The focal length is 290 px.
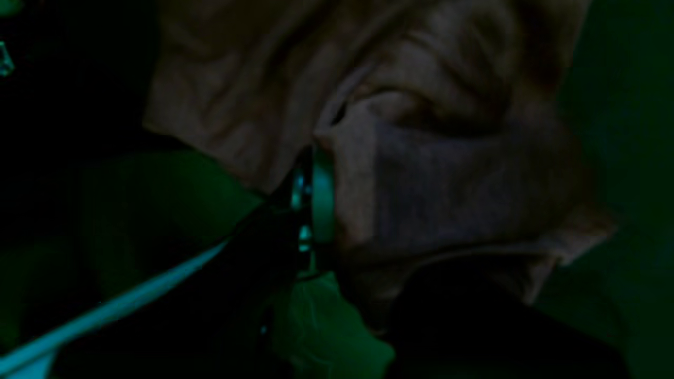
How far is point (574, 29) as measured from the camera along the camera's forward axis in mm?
112

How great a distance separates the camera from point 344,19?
0.15 m

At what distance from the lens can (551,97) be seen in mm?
119

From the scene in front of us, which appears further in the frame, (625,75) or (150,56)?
(150,56)

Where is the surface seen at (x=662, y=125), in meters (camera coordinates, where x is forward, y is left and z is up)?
(0.110, -0.126, 0.025)

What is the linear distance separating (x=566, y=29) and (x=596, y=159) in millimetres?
55

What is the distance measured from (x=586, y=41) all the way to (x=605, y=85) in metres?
0.02

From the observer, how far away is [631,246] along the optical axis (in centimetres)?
12.6

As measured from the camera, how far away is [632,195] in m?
0.12

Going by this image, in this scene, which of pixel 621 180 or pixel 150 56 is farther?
pixel 150 56

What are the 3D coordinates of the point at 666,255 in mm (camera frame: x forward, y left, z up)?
(121, -141, -28)

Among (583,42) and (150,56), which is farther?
(150,56)

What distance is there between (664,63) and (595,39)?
0.081ft

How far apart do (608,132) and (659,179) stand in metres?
0.03

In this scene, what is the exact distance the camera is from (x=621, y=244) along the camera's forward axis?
0.418ft

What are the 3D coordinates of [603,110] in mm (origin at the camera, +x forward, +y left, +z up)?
(117, -110, 33)

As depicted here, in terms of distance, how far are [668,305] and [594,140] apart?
0.08 meters

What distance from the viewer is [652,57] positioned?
0.349 ft

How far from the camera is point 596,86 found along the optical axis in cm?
11.6

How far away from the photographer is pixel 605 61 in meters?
0.11

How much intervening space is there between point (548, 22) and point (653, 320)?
142mm
